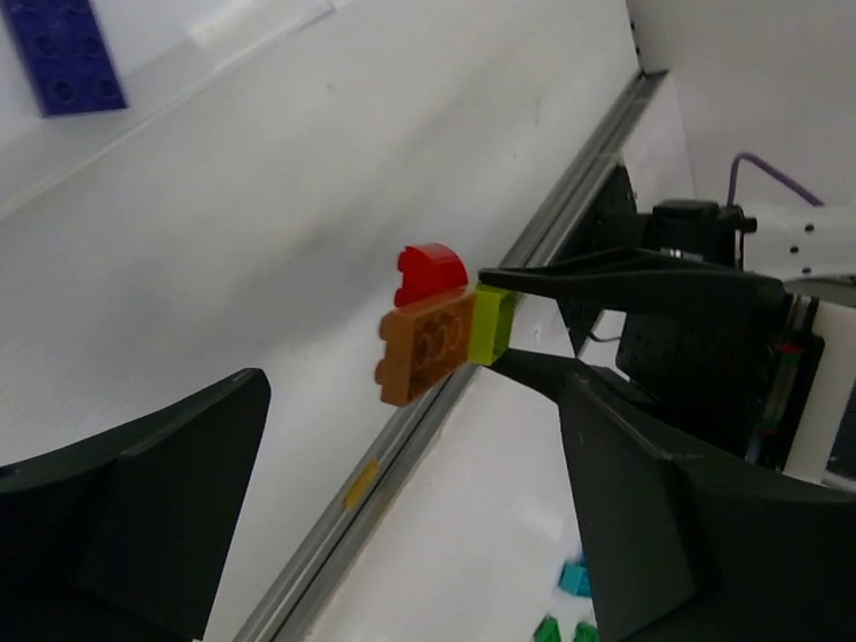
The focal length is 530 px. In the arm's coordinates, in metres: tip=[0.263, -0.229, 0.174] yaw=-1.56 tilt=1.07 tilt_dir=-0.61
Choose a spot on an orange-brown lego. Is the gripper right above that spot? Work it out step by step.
Orange-brown lego: pixel (425, 333)
Spot straight below the gripper: (179, 337)
Offset right in the picture ≈ 0.029 m
Offset up in the picture ≈ 0.011 m
Picture right, in the arm's axes = (cos(yaw), sin(yaw)) = (cos(-1.56), sin(-1.56)) = (0.011, -1.000)
Picture up, in the arm's axes = (-sin(yaw), cos(yaw)) = (1.000, 0.011)
Move = offset right × picture right + offset up × picture up = 0.029 × (0.011, -1.000) + 0.011 × (1.000, 0.011) = (0.011, -0.029) m
Target = tip + move = (0.263, -0.229) + (0.011, -0.029) = (0.274, -0.258) m
Length of the move = √(0.011² + (-0.029)²) = 0.031 m
Lined up (within 0.02 m)? 0.031 ≥ 0.02, so no
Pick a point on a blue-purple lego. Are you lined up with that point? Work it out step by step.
Blue-purple lego: pixel (58, 36)
Spot straight below the gripper: (179, 337)
Offset right in the picture ≈ -0.049 m
Offset up in the picture ≈ 0.123 m
Picture right, in the arm's axes = (cos(yaw), sin(yaw)) = (cos(-1.56), sin(-1.56)) = (0.011, -1.000)
Picture up, in the arm's axes = (-sin(yaw), cos(yaw)) = (1.000, 0.011)
Move = offset right × picture right + offset up × picture up = -0.049 × (0.011, -1.000) + 0.123 × (1.000, 0.011) = (0.122, 0.050) m
Target = tip + move = (0.263, -0.229) + (0.122, 0.050) = (0.385, -0.179) m
Length of the move = √(0.122² + 0.050²) = 0.132 m
Lined up (within 0.02 m)? 0.132 ≥ 0.02, so no
